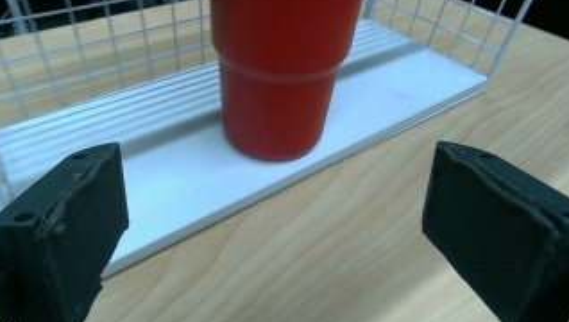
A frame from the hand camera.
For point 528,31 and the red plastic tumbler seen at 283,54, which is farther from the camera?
Point 528,31
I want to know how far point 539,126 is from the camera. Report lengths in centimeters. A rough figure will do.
Approximately 35 cm
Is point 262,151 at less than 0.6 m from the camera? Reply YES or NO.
YES
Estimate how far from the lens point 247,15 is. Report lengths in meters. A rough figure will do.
Approximately 0.19 m
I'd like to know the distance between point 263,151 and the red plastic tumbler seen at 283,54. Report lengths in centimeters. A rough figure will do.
Approximately 7 cm
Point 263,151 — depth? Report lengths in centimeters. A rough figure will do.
Approximately 26 cm
